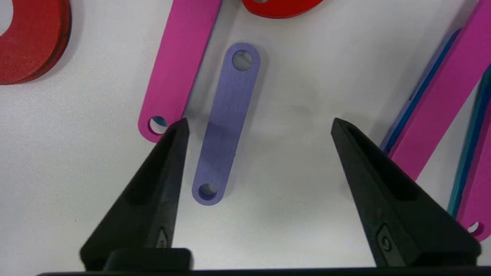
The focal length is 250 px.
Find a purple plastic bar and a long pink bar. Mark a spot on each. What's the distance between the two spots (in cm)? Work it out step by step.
Purple plastic bar: at (236, 81), depth ~ 12.2 cm
Long pink bar: at (468, 59), depth ~ 12.1 cm
Difference in the image plane ~ 11.5 cm
Depth difference = 12.2 - 12.1 = 0.1 cm
Total distance = sqrt(difference in the image plane**2 + depth difference**2) = sqrt(11.5**2 + 0.1**2) = 11.5 cm
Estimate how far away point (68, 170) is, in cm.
13.6
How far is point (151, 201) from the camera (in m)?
0.075
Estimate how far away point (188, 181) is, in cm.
14.1
